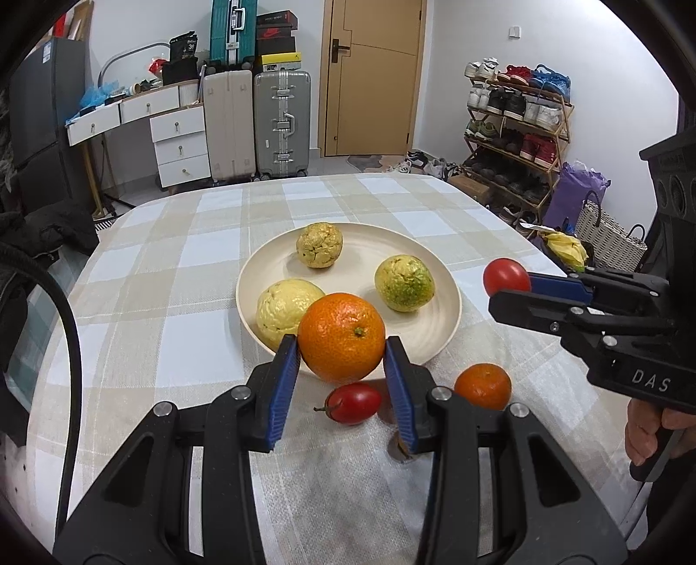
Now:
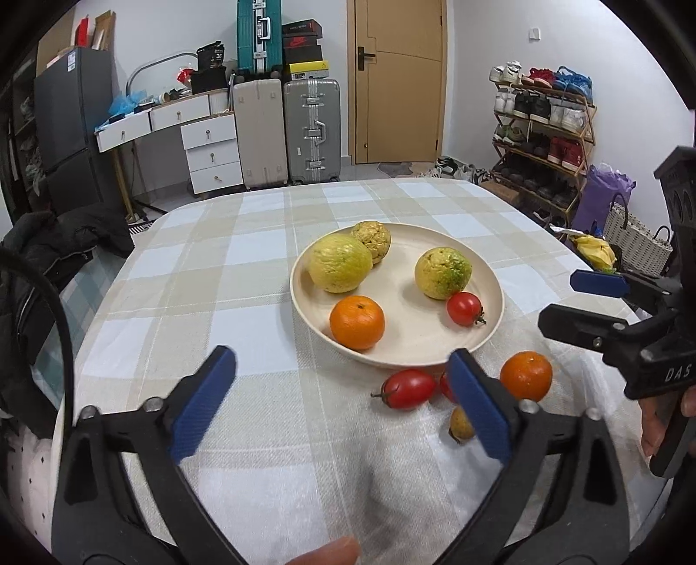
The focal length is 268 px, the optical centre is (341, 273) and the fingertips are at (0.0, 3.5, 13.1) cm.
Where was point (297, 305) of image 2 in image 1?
[241, 314]
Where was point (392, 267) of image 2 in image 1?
[345, 269]
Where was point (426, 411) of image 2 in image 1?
[374, 425]
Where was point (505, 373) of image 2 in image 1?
[460, 385]
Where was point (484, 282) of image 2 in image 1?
[441, 286]
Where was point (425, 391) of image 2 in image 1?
[372, 405]
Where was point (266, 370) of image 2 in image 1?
[214, 379]
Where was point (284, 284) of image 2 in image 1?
[233, 289]
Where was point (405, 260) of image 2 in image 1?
[359, 261]
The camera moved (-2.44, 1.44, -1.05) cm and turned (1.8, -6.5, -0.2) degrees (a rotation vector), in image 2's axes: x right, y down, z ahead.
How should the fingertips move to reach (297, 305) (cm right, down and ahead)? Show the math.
In image 1: (241, 314)
Lens distortion: too large to triangulate
Depth: about 26.1 cm
Right of the camera = (x - centre x) * depth / focal length = (297 - 341) * 26.1 / 268 = -4.3 cm
Down from the camera = (y - centre y) * depth / focal length = (305 - 273) * 26.1 / 268 = 3.1 cm
Offset = (right, down, depth) - fingertips = (-4.3, 3.1, 26.1) - (0.0, 3.5, 13.1) = (-4.3, -0.4, 13.0) cm
Would closing now pinch that exact spot? no
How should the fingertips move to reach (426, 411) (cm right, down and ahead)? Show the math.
In image 1: (374, 425)
Lens distortion: noticeable, but triangulation still works here
Without the rotation = (374, 425) rotated by (-1.8, 6.5, 0.2) degrees = (406, 440)
Disparity in y = 440 - 411 = 29 px
Pixels from centre = 440 - 273 = 167 px
Depth = (focal length * move down - pixels from centre * move ahead) / disparity = (268 * 1.44 - 167 * (-1.05)) / 29 = (385.92 - (-175.35)) / 29 = 561.27 / 29 = 19.4 cm
Right of the camera: about 7.1 cm
Down from the camera: about 11.6 cm
Offset = (right, down, depth) - fingertips = (7.1, 11.6, 19.4) - (0.0, 3.5, 13.1) = (7.1, 8.1, 6.3) cm
Would closing now pinch that exact spot? no
